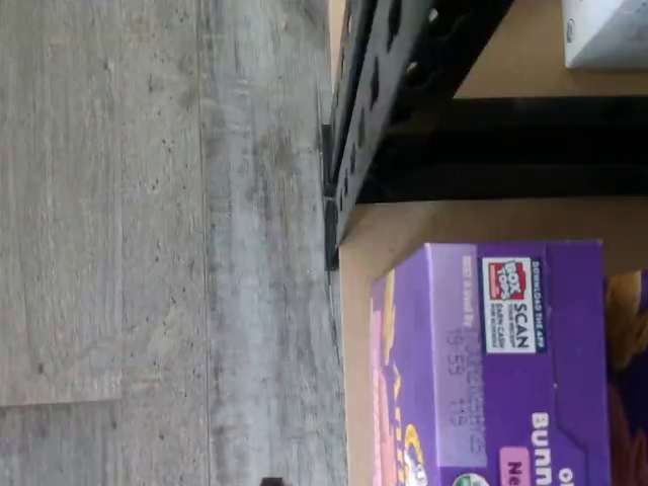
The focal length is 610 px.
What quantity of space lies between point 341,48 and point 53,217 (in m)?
0.251

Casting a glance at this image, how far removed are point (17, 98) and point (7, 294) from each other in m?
0.139

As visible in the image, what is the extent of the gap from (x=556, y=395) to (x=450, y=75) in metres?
0.111

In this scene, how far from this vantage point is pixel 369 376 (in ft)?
1.157

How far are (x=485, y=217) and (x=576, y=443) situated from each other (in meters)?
0.228

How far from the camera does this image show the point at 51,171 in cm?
43.2

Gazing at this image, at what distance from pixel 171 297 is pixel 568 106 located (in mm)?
278

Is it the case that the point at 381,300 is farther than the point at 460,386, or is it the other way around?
the point at 381,300

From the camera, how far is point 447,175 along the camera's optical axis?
0.322 metres

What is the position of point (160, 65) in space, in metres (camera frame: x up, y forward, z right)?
(0.137, 0.448, -0.126)

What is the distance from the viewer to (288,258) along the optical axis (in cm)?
43.4

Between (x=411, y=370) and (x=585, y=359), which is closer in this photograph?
(x=585, y=359)

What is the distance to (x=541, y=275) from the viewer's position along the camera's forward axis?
159 millimetres

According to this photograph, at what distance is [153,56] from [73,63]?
0.186 feet

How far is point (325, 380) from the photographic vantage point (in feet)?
1.391

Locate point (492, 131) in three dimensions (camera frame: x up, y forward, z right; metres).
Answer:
(0.062, 0.310, 0.081)

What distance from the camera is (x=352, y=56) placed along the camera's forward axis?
0.236 meters

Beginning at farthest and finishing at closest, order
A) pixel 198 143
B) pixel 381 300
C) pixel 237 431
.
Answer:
pixel 198 143
pixel 237 431
pixel 381 300

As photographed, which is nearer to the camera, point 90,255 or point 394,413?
point 394,413

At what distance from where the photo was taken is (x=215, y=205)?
17.17 inches

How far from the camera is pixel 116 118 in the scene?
17.31 inches

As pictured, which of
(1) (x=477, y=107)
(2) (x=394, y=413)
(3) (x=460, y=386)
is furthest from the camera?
(1) (x=477, y=107)

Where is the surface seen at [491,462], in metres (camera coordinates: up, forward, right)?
(-0.052, 0.153, 0.040)
